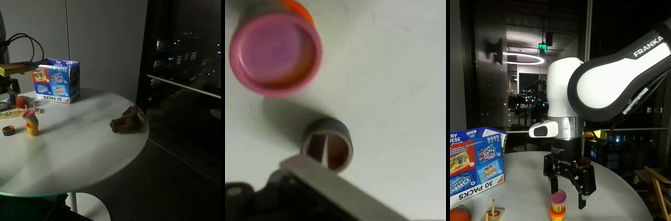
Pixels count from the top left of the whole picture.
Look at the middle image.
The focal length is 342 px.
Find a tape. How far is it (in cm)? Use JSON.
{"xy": [329, 125], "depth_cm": 29.8}
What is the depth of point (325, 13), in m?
0.28
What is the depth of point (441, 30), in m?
0.30
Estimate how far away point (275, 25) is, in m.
0.18
